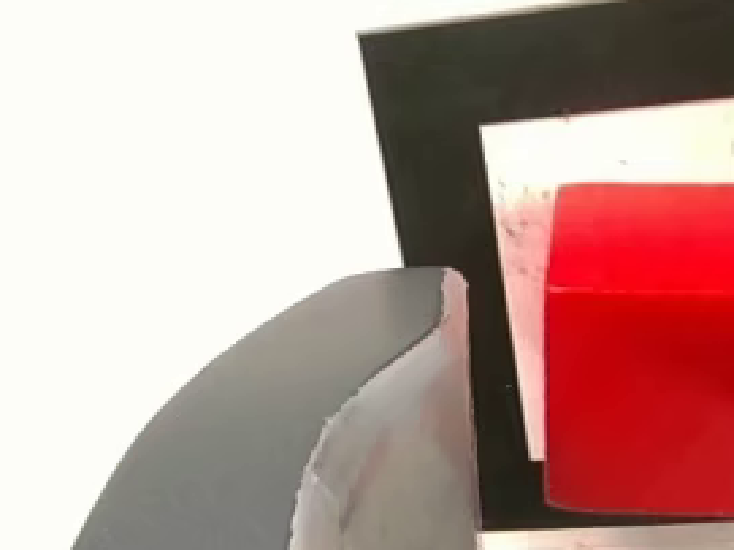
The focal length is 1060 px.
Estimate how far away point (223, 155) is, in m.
0.188
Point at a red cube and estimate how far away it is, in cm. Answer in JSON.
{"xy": [689, 288], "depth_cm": 14.5}
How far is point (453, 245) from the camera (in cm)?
19.2
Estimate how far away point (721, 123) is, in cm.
17.4
